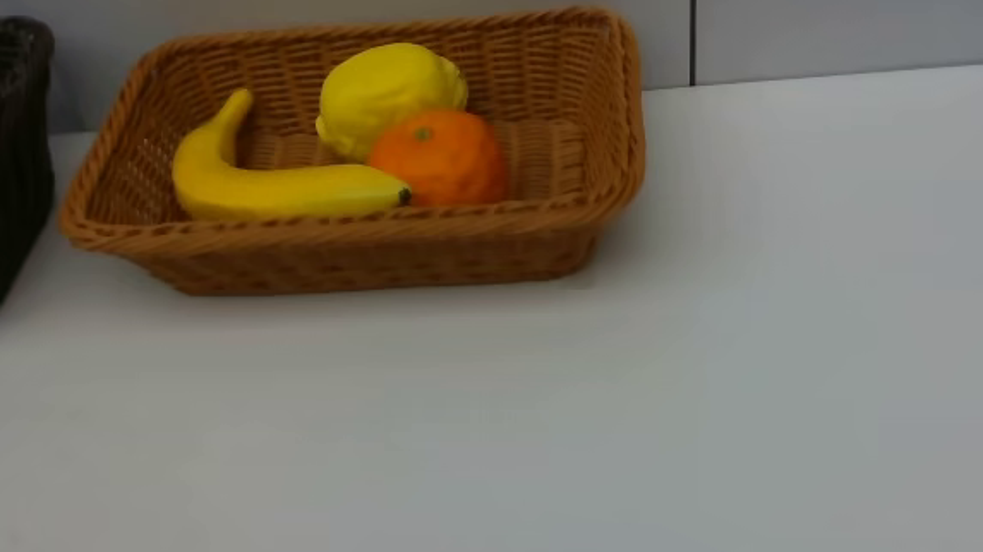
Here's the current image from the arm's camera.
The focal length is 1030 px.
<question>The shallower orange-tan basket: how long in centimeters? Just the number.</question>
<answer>29.8</answer>
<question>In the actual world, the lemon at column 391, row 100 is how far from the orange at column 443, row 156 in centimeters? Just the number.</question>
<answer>6.0</answer>
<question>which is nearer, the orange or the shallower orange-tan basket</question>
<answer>orange</answer>
